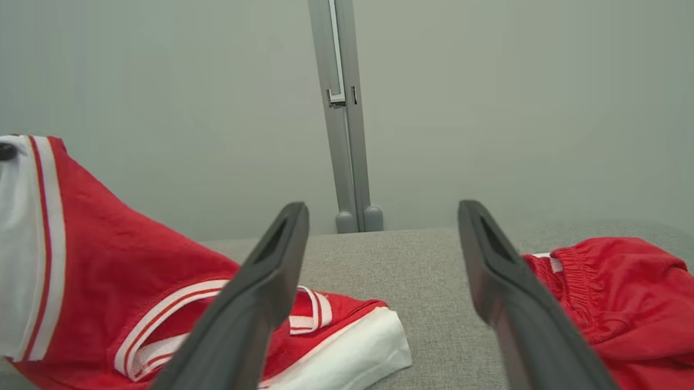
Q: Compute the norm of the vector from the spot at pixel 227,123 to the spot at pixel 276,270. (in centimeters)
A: 63.4
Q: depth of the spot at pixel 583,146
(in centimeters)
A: 62.1
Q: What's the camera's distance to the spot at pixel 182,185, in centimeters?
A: 72.7
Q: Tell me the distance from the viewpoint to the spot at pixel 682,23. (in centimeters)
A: 50.8
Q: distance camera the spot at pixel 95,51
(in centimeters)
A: 62.7
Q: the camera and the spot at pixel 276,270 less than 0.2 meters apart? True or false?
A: true
